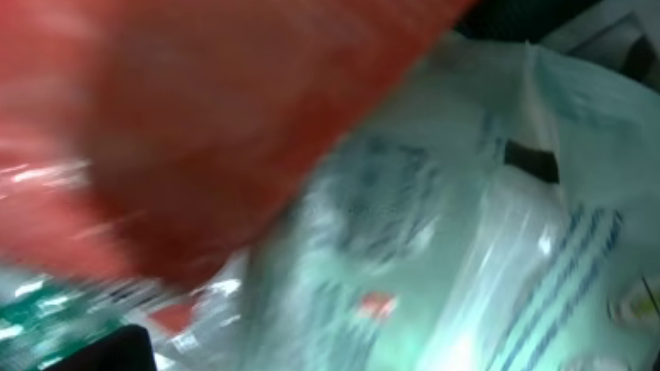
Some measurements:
The estimated depth of the point at (475, 365) from the camera is 9.3 centimeters.
The estimated distance from the point at (558, 41) to the point at (198, 91) is 6.1 centimeters.
Seen from the camera, the point at (596, 126) lies at a depth of 8.2 centimeters.
The distance from the point at (368, 291) to the point at (475, 365) is 2.2 centimeters.
The range from the camera to the point at (558, 41) is 9.1 centimeters.
From the look of it, the point at (133, 72) is 7.2 centimeters from the camera.
The depth of the point at (198, 91) is 7.3 centimeters.
